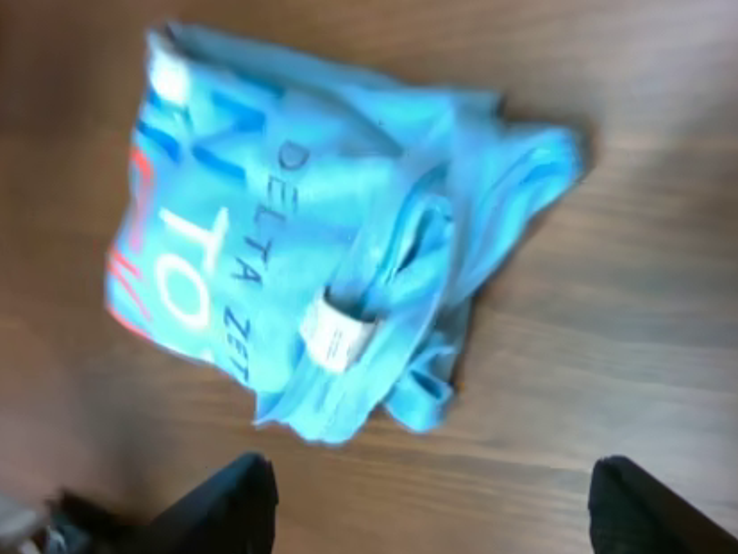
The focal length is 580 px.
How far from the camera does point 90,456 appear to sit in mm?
572

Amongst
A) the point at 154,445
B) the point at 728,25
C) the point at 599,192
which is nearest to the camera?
the point at 728,25

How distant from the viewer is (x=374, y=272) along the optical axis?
9.36 inches

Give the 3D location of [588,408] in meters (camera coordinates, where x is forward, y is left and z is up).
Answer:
(0.269, -0.106, -0.063)

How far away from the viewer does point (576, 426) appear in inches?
10.88

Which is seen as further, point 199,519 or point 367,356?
point 367,356

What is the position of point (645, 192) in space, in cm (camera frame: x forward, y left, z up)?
(22.2, -11.2, 3.4)

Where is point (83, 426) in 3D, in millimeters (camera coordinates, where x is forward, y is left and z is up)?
(558, 259, -136)

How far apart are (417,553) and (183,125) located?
0.29m

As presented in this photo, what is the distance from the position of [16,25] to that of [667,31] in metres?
0.40

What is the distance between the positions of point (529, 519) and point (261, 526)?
0.26 metres

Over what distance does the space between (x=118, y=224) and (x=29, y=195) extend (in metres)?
0.10

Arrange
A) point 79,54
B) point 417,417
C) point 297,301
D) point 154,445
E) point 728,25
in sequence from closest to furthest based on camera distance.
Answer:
point 728,25, point 297,301, point 417,417, point 79,54, point 154,445

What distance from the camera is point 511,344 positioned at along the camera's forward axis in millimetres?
281

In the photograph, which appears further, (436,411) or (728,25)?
(436,411)

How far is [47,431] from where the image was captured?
1.976 ft

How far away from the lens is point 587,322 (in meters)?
0.26

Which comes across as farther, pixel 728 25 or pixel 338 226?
pixel 338 226

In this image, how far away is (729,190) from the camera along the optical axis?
205mm

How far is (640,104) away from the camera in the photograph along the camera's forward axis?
0.697 feet

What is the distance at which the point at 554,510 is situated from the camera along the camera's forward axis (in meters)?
0.30

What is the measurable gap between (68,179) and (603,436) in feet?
1.28

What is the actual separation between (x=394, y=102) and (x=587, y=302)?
0.12 meters
